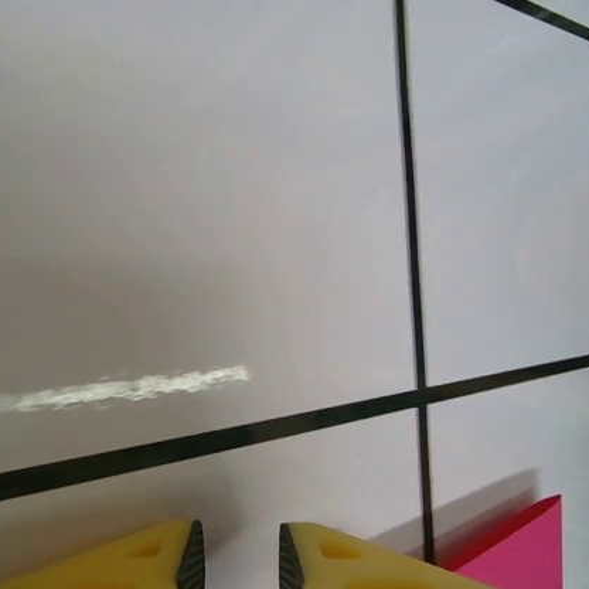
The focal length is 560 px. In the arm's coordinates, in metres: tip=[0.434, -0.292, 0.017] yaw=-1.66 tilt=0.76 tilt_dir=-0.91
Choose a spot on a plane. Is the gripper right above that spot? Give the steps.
Plane: at (520, 554)
Where the gripper would land: (221, 536)
Gap right in the picture ≈ 0.085 m
Gap up in the picture ≈ -0.018 m
Picture right, in the arm's axes = (cos(yaw), sin(yaw)) = (cos(-1.66), sin(-1.66)) = (-0.089, -0.996)
Picture up, in the arm's axes = (-sin(yaw), cos(yaw)) = (0.996, -0.089)
Move = gap right × picture right + gap up × picture up = 0.085 × (-0.089, -0.996) + (-0.018) × (0.996, -0.089) = (-0.025, -0.083) m
Target = tip + move = (0.434, -0.292) + (-0.025, -0.083) = (0.409, -0.375) m
Distance to move = √((-0.025)² + (-0.083)²) = 0.087 m
Lined up (within 0.02 m)? 0.087 ≥ 0.02, so no
